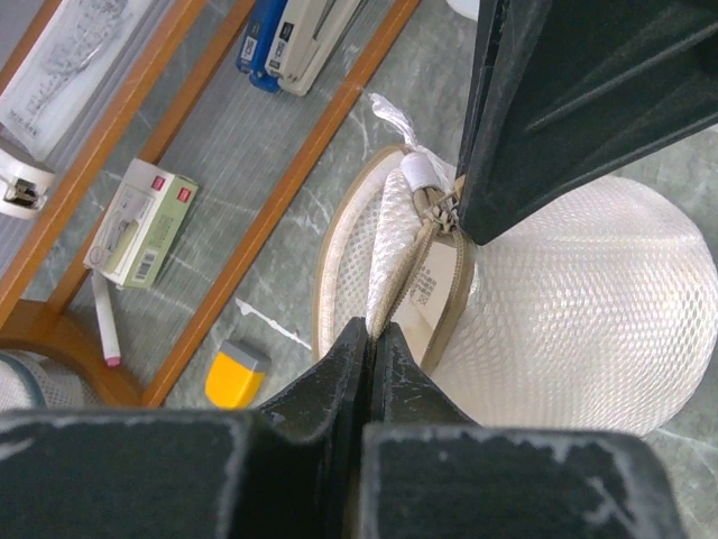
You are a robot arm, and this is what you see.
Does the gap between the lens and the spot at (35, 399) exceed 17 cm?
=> yes
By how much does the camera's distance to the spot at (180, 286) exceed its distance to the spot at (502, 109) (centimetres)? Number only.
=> 37.0
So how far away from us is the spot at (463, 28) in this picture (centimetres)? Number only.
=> 41.6
